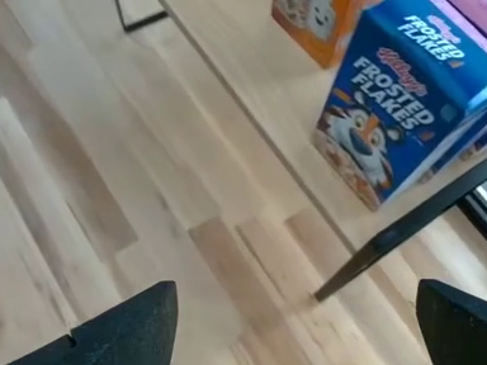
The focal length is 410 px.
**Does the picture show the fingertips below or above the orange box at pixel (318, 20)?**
Below.

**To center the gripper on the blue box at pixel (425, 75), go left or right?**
Right.

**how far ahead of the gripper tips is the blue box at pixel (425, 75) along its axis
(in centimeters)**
10.7 cm.

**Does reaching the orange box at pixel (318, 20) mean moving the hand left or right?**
Right.

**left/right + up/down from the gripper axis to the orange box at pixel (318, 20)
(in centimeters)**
Right: 3.0 cm; up: 9.1 cm.

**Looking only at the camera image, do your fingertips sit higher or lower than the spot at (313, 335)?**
Higher.

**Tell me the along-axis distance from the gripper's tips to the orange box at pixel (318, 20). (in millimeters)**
240 mm.

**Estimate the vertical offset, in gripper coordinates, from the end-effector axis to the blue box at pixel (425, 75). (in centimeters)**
Up: 5.4 cm.

